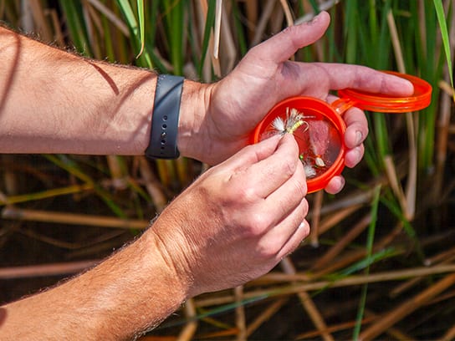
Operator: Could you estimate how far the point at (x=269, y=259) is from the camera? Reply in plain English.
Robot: Along the camera's viewing axis, the point at (x=269, y=259) is 73.4 cm out.
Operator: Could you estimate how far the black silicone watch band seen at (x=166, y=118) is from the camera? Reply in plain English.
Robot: Along the camera's viewing axis, the black silicone watch band seen at (x=166, y=118) is 84.9 cm out.
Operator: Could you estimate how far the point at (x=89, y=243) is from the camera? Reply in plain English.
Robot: Along the camera's viewing axis, the point at (x=89, y=243) is 99.1 cm out.
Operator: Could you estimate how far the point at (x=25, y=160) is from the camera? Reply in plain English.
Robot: Along the camera's viewing axis, the point at (x=25, y=160) is 105.6 cm out.
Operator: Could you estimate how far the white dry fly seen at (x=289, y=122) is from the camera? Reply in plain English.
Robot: Along the camera's viewing axis, the white dry fly seen at (x=289, y=122) is 82.4 cm out.
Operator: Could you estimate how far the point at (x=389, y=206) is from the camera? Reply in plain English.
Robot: Along the camera's viewing axis, the point at (x=389, y=206) is 96.4 cm out.
